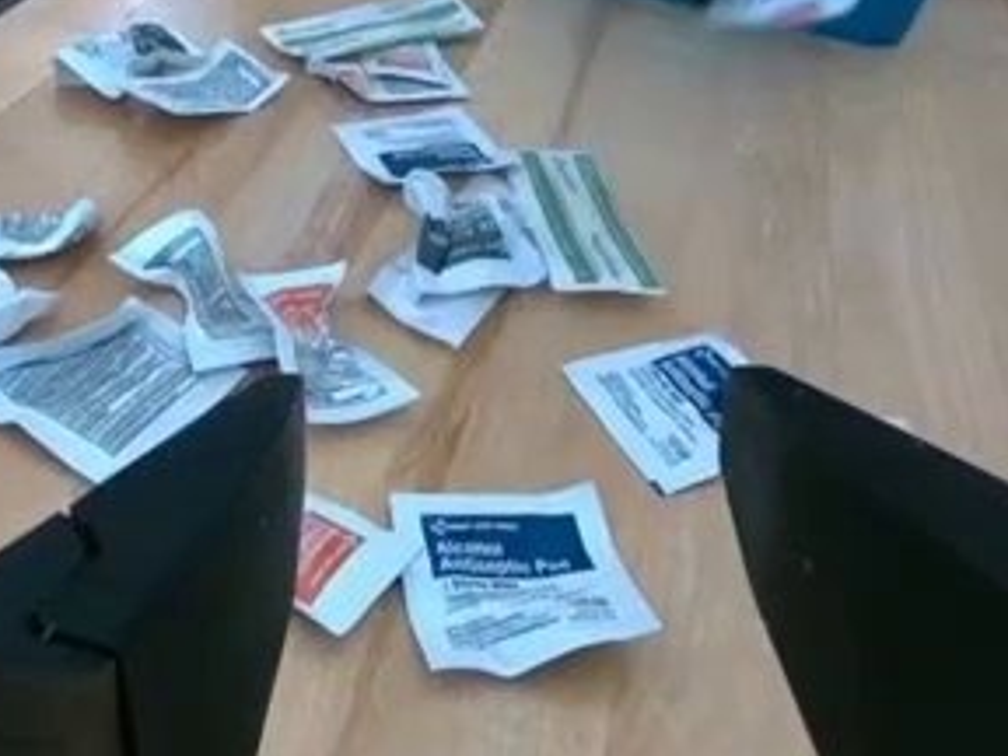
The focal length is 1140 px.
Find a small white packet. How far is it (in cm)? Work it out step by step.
Position in the image: (523, 596)
Edge pixels: (408, 593), (616, 560)
Apparent size = sqrt((616 - 408)^2 + (593 - 560)^2) = 211 px
Physical size ≈ 4.8 cm
Distance from the camera = focal length * physical size / apparent size = 1140 * 4.8 / 211 = 25.9 cm
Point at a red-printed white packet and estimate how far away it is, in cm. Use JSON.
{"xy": [351, 561], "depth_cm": 24.4}
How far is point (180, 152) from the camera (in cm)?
37.9
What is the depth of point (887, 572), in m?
0.076
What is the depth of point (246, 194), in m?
0.362
